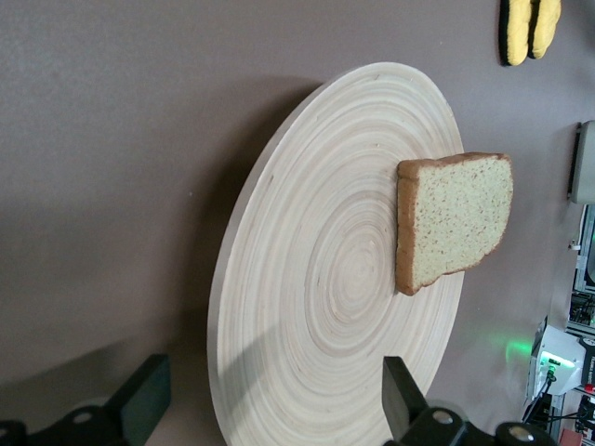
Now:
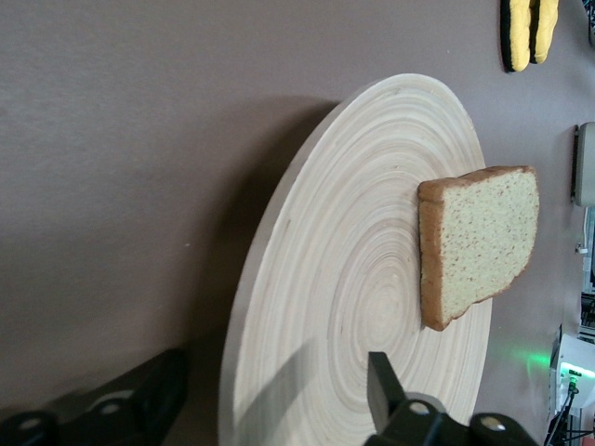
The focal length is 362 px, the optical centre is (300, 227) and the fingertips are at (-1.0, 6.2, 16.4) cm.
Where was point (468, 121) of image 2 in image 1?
[447, 108]
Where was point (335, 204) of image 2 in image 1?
[316, 171]
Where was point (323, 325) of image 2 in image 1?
[301, 274]
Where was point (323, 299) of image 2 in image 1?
[303, 252]
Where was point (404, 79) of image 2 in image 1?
[384, 67]
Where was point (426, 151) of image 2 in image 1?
[406, 133]
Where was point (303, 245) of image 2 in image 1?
[285, 201]
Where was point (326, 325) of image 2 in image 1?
[304, 274]
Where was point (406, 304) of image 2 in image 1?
[381, 269]
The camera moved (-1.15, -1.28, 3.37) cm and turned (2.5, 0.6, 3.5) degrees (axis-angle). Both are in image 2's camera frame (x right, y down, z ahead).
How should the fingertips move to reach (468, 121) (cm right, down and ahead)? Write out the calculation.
Match in image 1: (447, 108)
Lens distortion: small
Without the rotation = (447, 108) rotated by (-2.5, -0.6, -3.5) degrees = (434, 117)
Shift in x = 434 - 468 = -34 px
Pixels from centre = 434 - 300 = 134 px
Depth = (focal length * move right - pixels from centre * move ahead) / shift = (362 * (-1.15) - 134 * 3.37) / (-34) = (-416.3 - 451.58) / (-34) = -867.88 / (-34) = 25.5 cm
Right of the camera = (x - centre x) * depth / focal length = (468 - 300) * 25.5 / 362 = 11.8 cm
Down from the camera = (y - centre y) * depth / focal length = (121 - 227) * 25.5 / 362 = -7.5 cm
From the fingertips = (right, down, depth) - fingertips = (11.8, -7.5, 25.5) - (-1.0, 6.2, 16.4) = (12.8, -13.7, 9.1) cm
Between the fingers? no
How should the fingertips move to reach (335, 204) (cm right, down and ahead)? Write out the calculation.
Match in image 1: (316, 171)
Lens distortion: small
Without the rotation = (316, 171) rotated by (-2.5, -0.6, -3.5) degrees = (309, 186)
Shift in x = 309 - 335 = -26 px
Pixels from centre = 309 - 300 = 9 px
Depth = (focal length * move right - pixels from centre * move ahead) / shift = (362 * (-1.15) - 9 * 3.37) / (-26) = (-416.3 - 30.33) / (-26) = -446.63 / (-26) = 17.2 cm
Right of the camera = (x - centre x) * depth / focal length = (335 - 300) * 17.2 / 362 = 1.7 cm
Down from the camera = (y - centre y) * depth / focal length = (204 - 227) * 17.2 / 362 = -1.1 cm
From the fingertips = (right, down, depth) - fingertips = (1.7, -1.1, 17.2) - (-1.0, 6.2, 16.4) = (2.7, -7.3, 0.8) cm
Between the fingers? no
